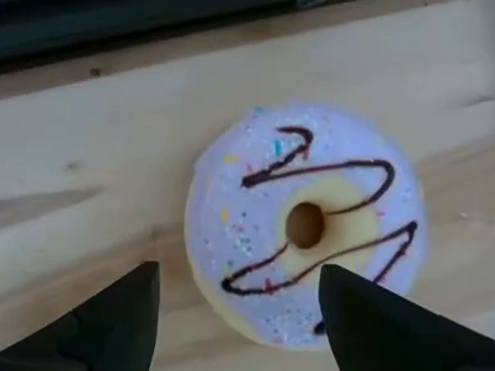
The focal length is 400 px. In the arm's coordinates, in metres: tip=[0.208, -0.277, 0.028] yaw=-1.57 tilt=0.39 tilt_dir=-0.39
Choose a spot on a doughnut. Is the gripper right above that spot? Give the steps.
Doughnut: at (341, 196)
Going straight down, the gripper lands at: (231, 273)
Gap right in the image ≈ 0.036 m
Gap up in the image ≈ 0.024 m
Image right, in the arm's axes = (cos(yaw), sin(yaw)) = (cos(-1.57), sin(-1.57)) = (0.001, -1.000)
Image up, in the arm's axes = (-sin(yaw), cos(yaw)) = (1.000, 0.001)
Move = gap right × image right + gap up × image up = 0.036 × (0.001, -1.000) + 0.024 × (1.000, 0.001) = (0.024, -0.036) m
Goal = tip + move = (0.208, -0.277) + (0.024, -0.036) = (0.232, -0.313) m
Distance to move = √(0.024² + (-0.036)²) = 0.043 m
Lined up (within 0.02 m)? 0.043 ≥ 0.02, so no
